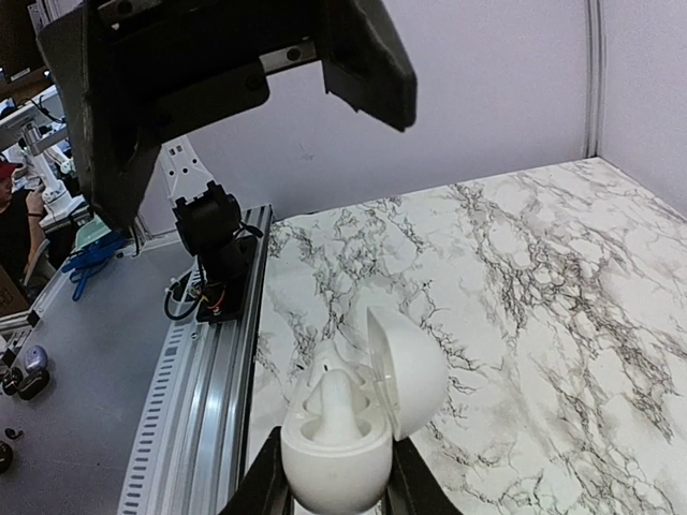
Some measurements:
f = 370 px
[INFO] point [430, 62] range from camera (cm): 58.4
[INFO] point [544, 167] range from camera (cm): 63.7
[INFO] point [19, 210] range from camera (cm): 122.7
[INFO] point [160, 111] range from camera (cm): 12.6
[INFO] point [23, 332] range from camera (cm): 56.2
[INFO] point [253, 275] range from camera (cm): 54.4
